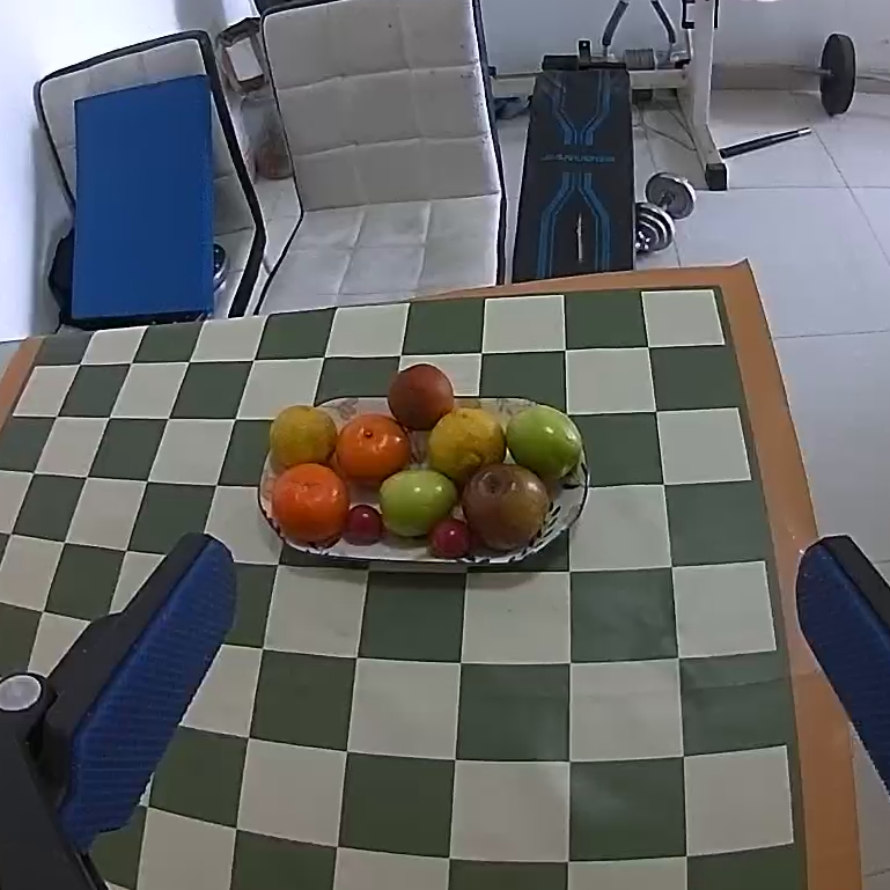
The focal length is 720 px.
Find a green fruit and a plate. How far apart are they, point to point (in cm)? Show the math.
Green fruit: at (412, 497), depth ≈ 52.0 cm
Plate: at (392, 549), depth ≈ 52.9 cm
Gap across the image ≈ 4.7 cm
Depth gap = 52.9 − 52.0 = 0.9 cm
Total distance = √(gap across the image² + depth gap²) = √(4.7² + 0.9²) = 4.8 cm
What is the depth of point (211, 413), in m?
0.654
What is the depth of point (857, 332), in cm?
155.4
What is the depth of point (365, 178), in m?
1.301
